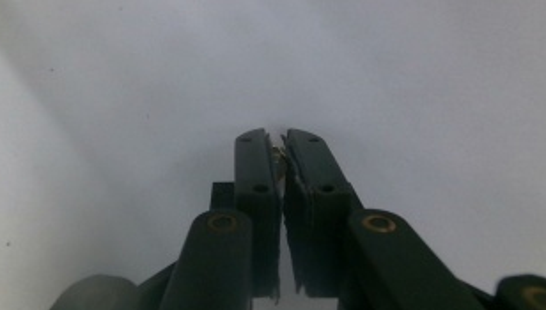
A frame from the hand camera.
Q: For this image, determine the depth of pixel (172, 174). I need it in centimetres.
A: Approx. 11.2 cm.
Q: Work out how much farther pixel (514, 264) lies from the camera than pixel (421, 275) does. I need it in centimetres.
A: Approx. 5.4 cm.
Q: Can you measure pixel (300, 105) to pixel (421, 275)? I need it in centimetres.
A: Approx. 6.0 cm.
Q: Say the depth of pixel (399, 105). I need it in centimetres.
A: Approx. 11.2 cm.
